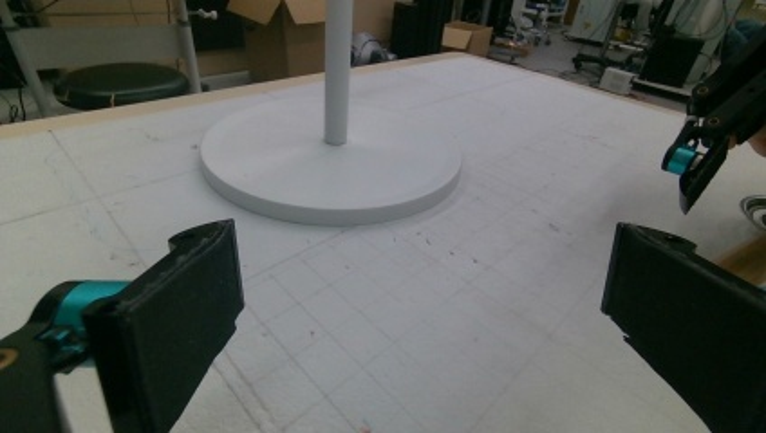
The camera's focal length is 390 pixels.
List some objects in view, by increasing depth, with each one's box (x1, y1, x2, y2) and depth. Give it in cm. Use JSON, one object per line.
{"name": "white round stand", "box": [201, 99, 461, 226], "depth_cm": 29.5}
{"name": "black round stool", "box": [54, 63, 190, 110], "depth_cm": 99.9}
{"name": "brown cardboard box", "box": [228, 0, 325, 83], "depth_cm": 206.5}
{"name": "brown cardboard box", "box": [443, 22, 491, 58], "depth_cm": 261.2}

